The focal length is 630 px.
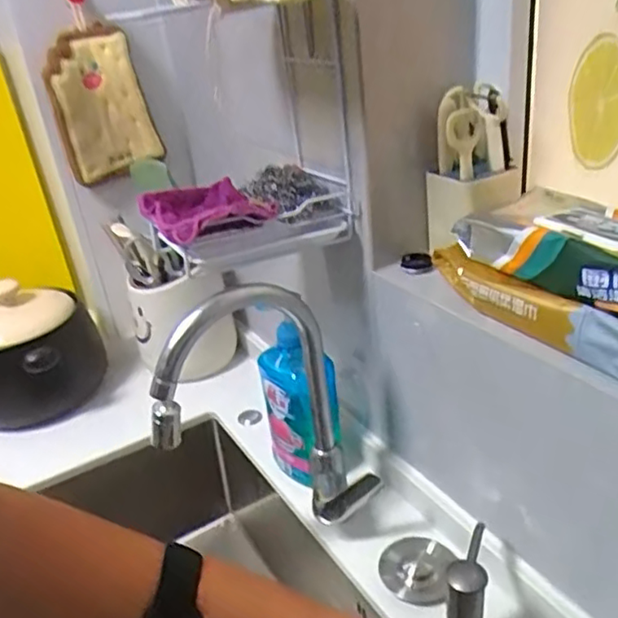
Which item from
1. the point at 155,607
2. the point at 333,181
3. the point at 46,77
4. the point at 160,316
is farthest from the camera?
the point at 160,316

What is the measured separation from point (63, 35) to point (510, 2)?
64.0cm

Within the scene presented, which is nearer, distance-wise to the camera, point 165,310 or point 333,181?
point 333,181

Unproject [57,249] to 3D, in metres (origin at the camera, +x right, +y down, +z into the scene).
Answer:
(-0.458, -0.108, 1.157)

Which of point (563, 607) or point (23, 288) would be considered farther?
point (23, 288)

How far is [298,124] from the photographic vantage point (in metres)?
0.743

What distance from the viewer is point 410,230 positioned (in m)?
0.750

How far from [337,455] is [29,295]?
61.1 centimetres

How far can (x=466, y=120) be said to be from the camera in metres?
0.672

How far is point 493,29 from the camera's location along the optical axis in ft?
2.078

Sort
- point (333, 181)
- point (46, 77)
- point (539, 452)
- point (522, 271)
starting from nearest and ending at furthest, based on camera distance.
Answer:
point (522, 271) → point (539, 452) → point (333, 181) → point (46, 77)

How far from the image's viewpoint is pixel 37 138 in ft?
3.687

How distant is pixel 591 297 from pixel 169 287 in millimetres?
679

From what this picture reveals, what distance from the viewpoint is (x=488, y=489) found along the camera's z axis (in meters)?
0.723

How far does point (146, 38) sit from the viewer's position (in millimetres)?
1019

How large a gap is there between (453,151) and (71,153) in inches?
24.72

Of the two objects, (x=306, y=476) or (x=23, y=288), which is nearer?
(x=306, y=476)

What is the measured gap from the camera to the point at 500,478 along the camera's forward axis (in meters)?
0.698

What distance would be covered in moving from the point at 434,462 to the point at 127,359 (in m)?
0.578

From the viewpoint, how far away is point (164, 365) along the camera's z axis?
594mm

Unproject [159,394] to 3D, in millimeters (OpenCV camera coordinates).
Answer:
(-140, 80, 589)

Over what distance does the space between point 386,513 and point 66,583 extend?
1.615ft

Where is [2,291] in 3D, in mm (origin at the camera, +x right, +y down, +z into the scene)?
(-487, -28, 1008)
